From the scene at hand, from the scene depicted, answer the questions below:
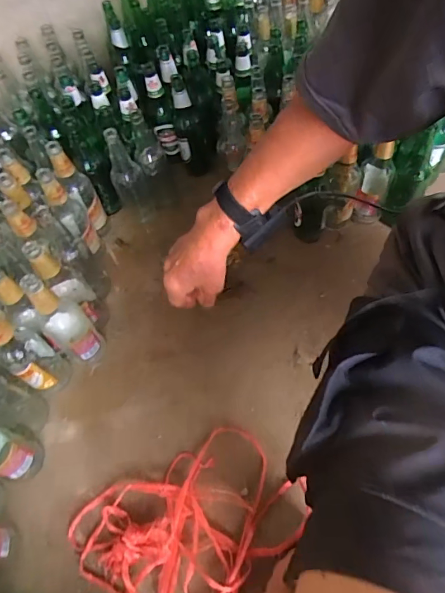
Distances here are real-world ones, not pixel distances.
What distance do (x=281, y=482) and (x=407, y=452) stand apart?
0.480 meters

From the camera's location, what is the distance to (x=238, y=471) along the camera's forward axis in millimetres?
719

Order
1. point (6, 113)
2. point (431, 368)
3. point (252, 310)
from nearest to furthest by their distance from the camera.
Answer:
point (431, 368) < point (252, 310) < point (6, 113)

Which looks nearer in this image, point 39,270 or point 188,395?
point 39,270

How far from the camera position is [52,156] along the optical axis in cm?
80.9

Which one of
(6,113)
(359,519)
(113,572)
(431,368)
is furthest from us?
(6,113)

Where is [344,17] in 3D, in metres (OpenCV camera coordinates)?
(0.081, -0.186, 0.262)

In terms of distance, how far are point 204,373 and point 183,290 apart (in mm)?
309

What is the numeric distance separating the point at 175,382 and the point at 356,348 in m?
0.494

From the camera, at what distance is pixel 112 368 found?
845mm

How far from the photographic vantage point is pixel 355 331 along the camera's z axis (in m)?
0.396

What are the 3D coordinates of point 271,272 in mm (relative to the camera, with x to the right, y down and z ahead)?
(108, -56, 909)

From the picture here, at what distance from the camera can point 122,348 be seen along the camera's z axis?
864 mm

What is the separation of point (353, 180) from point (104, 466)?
0.702 m

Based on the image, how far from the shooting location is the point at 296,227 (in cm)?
90.4

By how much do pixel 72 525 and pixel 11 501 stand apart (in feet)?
0.361

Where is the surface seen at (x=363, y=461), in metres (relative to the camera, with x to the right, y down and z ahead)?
(0.092, 0.106, 0.279)

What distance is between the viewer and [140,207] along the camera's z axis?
1010 mm

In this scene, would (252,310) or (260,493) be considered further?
(252,310)

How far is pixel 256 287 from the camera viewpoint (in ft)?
2.953

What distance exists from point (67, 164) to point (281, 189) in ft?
1.800

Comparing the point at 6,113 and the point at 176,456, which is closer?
the point at 176,456

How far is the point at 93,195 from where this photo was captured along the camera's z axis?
92.3cm
